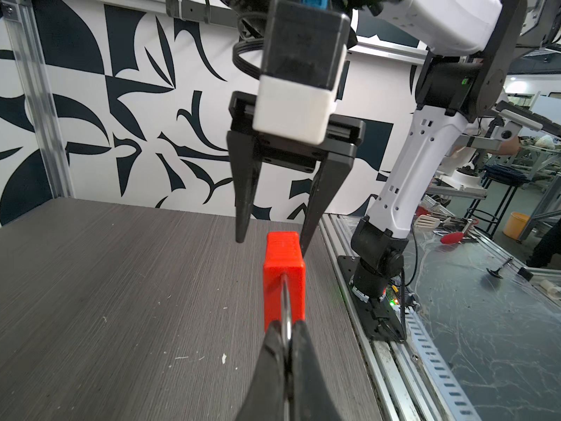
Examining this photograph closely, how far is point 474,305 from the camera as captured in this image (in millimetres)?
492

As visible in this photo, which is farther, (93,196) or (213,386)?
(93,196)

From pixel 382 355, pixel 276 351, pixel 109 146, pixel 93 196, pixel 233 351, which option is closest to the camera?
pixel 276 351

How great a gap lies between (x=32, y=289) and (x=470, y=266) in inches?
36.42

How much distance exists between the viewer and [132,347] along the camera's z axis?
0.336 meters

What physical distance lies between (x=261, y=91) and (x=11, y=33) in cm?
75.8

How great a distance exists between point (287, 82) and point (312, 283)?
448 mm

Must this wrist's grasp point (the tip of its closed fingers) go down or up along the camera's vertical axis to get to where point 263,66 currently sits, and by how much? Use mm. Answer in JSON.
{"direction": "up", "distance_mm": 100}

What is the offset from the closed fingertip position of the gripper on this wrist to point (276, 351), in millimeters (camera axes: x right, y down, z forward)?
(-2, -5, -19)

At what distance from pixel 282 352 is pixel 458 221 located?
3.050 ft

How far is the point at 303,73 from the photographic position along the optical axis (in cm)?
8.9

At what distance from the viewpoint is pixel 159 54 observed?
550mm

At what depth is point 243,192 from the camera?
175 millimetres

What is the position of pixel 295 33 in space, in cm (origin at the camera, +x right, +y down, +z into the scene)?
(0.6, -6.2, 8.5)

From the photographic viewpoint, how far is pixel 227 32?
1.760ft

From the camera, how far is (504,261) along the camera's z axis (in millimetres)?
652

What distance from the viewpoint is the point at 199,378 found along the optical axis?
0.315 metres

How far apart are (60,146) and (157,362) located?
622mm

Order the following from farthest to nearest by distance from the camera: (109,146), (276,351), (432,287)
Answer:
(109,146) > (432,287) > (276,351)

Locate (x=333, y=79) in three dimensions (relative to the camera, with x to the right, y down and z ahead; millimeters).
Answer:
(21, -48, 89)

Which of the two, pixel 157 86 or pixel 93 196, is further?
pixel 93 196

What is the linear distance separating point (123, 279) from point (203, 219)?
0.783 feet

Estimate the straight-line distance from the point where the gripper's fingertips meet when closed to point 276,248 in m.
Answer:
0.045

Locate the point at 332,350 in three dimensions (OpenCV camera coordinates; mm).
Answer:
(82, 204, 374)

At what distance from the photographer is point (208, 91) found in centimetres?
58.9

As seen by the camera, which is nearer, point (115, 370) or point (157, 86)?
point (115, 370)

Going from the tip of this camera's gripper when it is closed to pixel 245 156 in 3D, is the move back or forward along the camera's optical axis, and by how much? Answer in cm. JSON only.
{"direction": "forward", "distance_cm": 7.4}
